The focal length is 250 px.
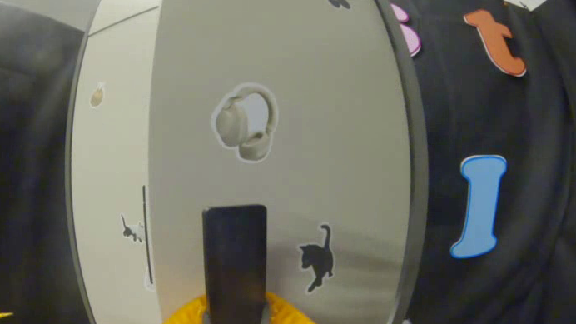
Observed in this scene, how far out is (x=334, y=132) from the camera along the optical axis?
0.153m

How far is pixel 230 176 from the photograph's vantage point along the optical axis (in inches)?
5.64

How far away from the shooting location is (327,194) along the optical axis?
5.88 inches

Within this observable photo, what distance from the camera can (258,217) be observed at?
0.387ft

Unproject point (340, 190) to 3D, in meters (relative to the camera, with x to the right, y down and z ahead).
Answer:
(0.032, 0.018, 0.150)

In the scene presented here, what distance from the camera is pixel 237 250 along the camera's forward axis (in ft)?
0.368

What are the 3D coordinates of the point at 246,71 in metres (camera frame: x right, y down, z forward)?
(-0.023, -0.067, 0.151)

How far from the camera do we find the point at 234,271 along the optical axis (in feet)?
0.358

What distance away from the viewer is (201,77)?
14.7cm

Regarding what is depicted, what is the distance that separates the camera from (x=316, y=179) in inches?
5.89

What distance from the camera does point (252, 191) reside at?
0.144m
